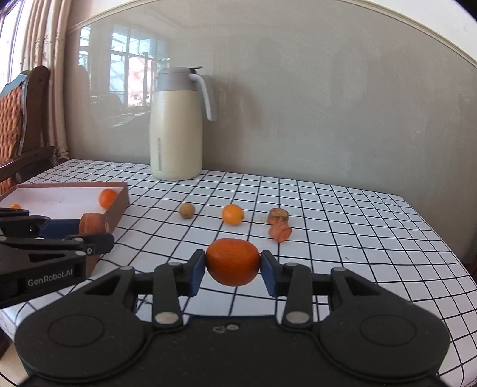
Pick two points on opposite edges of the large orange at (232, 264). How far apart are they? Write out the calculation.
Real size ≈ 3.0 cm
Edge pixels: (232, 238), (232, 285)
Apparent size = 285 - 238 = 47 px
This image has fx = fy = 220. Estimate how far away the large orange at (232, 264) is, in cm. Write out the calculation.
Depth = focal length · real size / apparent size = 220 · 3.0 / 47 = 14.0 cm
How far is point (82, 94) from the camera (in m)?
0.606
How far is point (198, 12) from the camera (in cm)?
44.8
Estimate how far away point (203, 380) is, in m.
0.035
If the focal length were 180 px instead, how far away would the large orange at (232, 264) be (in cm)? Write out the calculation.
Depth = focal length · real size / apparent size = 180 · 3.0 / 47 = 11.5 cm
